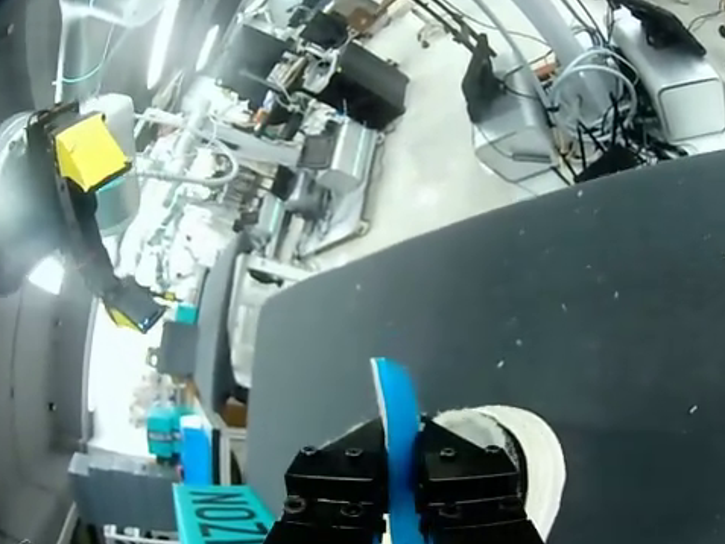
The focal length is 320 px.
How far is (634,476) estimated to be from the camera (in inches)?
3.40

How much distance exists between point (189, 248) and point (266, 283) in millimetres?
4068

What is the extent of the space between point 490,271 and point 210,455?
1313mm

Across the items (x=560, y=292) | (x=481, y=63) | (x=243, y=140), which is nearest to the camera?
(x=560, y=292)

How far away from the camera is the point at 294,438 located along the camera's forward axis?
1.235 ft

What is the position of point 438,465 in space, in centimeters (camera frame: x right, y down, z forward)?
(2.1, 5.5, 7.7)

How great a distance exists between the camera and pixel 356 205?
1890 millimetres

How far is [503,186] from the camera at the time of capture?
3.668 feet

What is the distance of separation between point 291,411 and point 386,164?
1751 millimetres

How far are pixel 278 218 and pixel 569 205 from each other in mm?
3251

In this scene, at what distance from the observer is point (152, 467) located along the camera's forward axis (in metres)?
1.20

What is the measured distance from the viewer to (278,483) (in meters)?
0.39

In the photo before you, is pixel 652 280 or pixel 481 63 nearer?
pixel 652 280

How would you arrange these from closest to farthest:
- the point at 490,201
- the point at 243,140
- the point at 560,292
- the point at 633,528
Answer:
the point at 633,528 → the point at 560,292 → the point at 490,201 → the point at 243,140

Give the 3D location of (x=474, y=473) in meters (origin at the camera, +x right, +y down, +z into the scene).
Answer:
(0.030, 0.055, 0.072)

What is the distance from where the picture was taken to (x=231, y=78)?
6.111ft

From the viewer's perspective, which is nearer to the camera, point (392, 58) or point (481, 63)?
point (481, 63)

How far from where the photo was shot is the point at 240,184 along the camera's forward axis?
3761 millimetres

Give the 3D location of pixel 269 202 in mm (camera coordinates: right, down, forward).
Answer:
(-965, -725, 3184)

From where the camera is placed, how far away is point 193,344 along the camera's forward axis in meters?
1.87

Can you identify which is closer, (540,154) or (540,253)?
(540,253)

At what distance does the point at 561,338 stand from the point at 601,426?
0.179 feet

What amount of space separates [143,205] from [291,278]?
1.33 m
